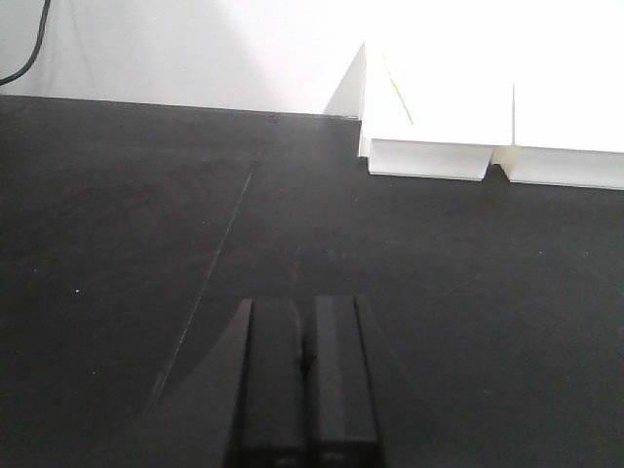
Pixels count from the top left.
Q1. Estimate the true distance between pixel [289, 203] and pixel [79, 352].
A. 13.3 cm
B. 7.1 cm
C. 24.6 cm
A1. C. 24.6 cm

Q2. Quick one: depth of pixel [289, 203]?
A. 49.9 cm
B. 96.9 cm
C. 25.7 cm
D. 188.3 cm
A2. A. 49.9 cm

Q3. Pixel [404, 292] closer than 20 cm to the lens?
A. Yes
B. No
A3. B. No

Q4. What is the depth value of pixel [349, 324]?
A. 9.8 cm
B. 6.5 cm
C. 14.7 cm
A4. A. 9.8 cm

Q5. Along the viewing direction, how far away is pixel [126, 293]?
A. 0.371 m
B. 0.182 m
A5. A. 0.371 m

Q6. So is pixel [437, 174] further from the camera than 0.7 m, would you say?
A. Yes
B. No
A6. B. No

